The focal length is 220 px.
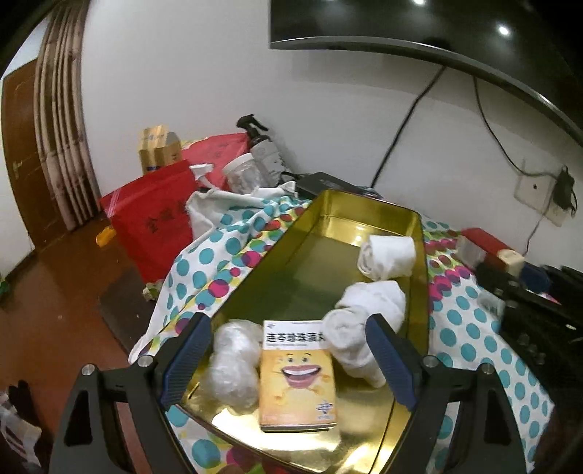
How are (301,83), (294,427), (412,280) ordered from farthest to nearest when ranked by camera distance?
1. (301,83)
2. (412,280)
3. (294,427)

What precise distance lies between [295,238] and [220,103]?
489 millimetres

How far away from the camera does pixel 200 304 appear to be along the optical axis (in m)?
0.23

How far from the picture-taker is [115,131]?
90.1 centimetres

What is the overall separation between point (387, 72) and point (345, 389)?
0.49 metres

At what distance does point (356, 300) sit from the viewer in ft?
0.61

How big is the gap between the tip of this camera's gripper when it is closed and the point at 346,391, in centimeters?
9.7

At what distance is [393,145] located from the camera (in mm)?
366

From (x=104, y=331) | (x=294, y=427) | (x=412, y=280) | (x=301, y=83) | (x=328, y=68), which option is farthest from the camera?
(x=104, y=331)

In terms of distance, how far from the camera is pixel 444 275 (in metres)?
0.27

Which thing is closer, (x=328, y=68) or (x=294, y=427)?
(x=294, y=427)

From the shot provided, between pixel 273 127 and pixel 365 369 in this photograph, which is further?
pixel 273 127

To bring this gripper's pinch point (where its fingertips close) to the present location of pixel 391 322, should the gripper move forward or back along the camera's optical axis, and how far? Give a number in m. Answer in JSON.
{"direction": "forward", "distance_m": 0.036}

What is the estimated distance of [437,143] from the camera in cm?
31.5

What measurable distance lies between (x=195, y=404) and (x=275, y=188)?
0.37m

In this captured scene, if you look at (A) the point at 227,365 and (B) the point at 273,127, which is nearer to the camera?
(A) the point at 227,365

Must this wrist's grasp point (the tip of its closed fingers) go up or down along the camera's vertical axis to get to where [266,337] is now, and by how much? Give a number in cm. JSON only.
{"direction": "down", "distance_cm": 3.1}

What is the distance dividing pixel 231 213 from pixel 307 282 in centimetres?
20.6

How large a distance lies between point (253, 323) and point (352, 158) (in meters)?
0.40

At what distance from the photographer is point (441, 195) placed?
36.2cm

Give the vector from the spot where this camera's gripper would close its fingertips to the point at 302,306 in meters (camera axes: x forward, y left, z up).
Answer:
(0.099, -0.016, -0.022)

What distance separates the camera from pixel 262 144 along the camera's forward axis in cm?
44.3

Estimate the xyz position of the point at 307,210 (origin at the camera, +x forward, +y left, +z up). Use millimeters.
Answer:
(285, -25, 53)

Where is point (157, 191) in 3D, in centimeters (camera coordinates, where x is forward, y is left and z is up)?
(29.7, 20.1, 9.3)

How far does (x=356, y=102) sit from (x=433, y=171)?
20.1 cm

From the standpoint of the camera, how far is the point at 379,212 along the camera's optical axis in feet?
1.06

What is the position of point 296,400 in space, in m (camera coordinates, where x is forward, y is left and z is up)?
(0.123, -0.006, -0.097)
